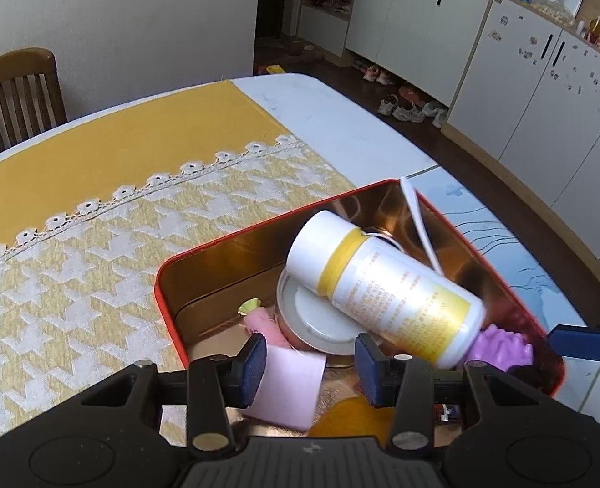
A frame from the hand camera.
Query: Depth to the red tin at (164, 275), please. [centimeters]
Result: 17.0
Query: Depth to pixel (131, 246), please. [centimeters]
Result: 24.7
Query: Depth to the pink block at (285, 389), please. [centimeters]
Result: 13.5
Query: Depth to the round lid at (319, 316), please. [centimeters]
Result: 19.6
